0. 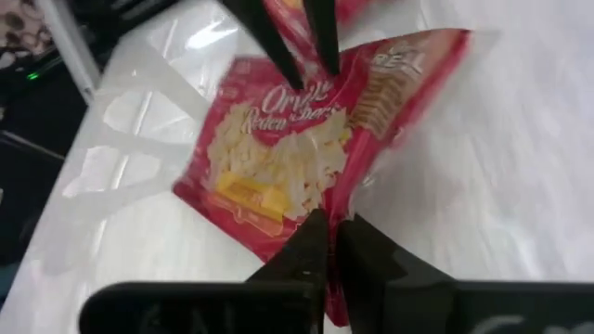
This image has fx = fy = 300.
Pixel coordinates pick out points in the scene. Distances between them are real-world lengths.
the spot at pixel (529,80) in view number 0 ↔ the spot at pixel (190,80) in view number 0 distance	0.24 metres.
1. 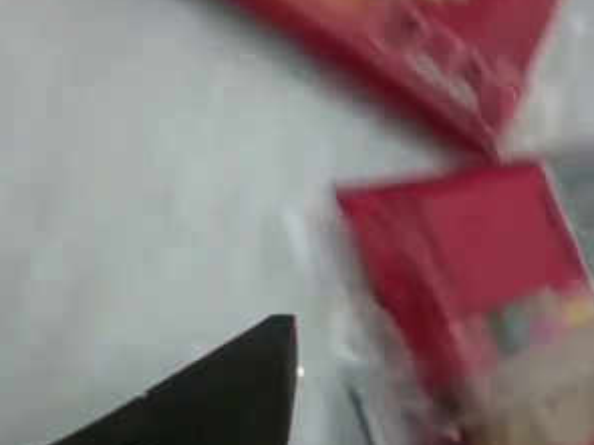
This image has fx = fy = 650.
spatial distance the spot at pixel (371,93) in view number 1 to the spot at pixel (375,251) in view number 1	0.04 metres.
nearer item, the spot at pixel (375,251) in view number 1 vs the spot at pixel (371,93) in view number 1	The spot at pixel (375,251) in view number 1.
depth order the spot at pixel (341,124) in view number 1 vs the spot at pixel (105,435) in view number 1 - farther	The spot at pixel (341,124) in view number 1.
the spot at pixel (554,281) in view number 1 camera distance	0.13 metres.
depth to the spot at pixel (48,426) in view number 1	0.12 metres.
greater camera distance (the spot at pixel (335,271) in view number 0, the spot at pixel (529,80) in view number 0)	The spot at pixel (529,80) in view number 0.
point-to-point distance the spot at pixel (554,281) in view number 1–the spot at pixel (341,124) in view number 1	0.06 metres.
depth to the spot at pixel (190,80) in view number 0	0.26 metres.
